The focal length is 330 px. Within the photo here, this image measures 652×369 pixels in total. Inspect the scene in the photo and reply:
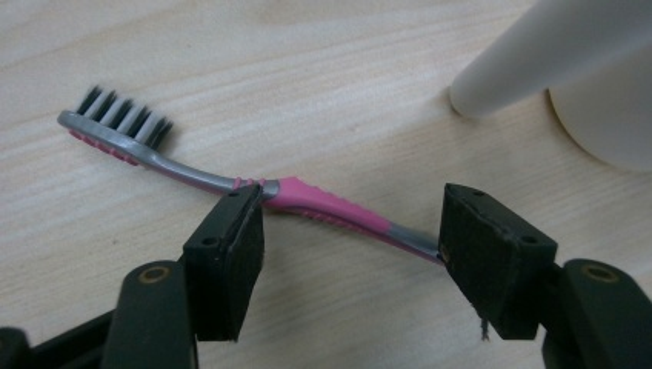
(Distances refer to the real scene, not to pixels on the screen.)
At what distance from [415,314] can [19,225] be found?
0.136 meters

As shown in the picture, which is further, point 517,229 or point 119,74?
point 119,74

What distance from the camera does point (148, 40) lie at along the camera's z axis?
4.52 inches

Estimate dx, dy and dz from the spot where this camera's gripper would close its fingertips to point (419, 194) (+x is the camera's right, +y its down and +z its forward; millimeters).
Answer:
(24, -3, 9)

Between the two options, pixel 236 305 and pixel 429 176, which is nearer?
pixel 236 305

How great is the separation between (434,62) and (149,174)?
0.110m

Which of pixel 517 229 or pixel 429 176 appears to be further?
pixel 429 176

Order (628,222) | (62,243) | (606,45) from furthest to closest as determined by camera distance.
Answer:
(628,222), (62,243), (606,45)

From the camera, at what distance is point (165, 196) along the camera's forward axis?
112 millimetres

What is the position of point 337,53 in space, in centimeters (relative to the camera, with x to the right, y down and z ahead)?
(0.5, -4.8, 12.2)

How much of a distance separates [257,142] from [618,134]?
12.2 cm

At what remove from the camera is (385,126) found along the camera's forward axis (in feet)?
0.400

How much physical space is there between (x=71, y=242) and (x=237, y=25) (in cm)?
9.2

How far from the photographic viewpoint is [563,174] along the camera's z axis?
0.128 meters

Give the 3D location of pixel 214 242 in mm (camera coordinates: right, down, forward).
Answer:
(-22, 11, 65)

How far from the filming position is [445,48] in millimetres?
127

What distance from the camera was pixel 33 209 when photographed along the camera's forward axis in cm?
10.7

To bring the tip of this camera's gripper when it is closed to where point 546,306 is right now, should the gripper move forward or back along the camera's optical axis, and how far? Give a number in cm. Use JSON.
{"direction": "back", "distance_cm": 4.7}

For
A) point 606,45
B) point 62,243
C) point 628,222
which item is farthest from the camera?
point 628,222

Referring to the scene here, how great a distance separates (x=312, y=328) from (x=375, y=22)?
113 millimetres

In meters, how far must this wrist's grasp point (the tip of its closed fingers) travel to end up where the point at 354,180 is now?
0.010

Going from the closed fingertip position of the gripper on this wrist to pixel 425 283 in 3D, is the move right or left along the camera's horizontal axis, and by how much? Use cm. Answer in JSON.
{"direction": "right", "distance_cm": 2.6}

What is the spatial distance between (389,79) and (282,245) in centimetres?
7.2

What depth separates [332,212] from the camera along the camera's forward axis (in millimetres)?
111

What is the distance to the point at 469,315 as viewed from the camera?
120 millimetres

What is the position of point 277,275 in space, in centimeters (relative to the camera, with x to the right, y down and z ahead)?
(-1.6, 3.2, 11.4)

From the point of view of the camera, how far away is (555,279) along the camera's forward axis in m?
0.066
